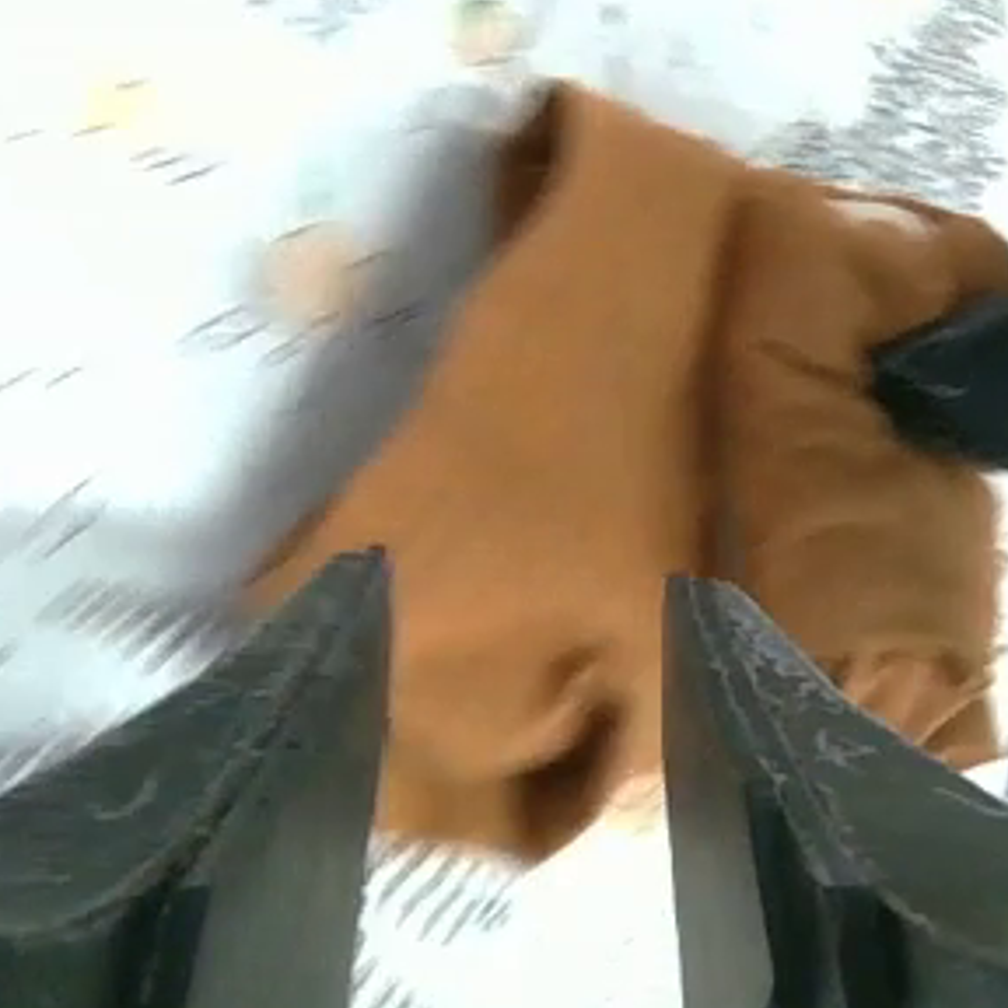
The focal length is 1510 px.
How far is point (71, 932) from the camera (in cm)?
5.8
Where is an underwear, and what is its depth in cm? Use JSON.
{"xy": [642, 449], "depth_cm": 21.3}
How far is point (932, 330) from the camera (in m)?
0.229
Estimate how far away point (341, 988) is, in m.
0.112
